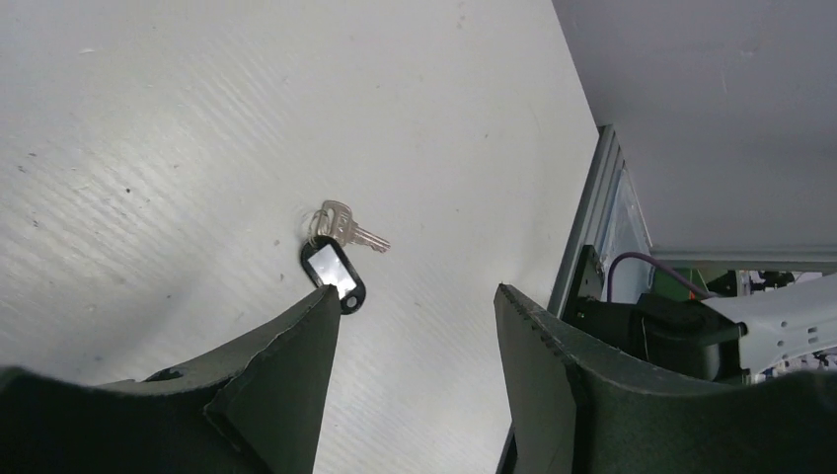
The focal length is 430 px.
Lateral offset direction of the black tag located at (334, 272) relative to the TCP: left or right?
left

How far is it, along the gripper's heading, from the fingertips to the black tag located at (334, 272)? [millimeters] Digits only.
49

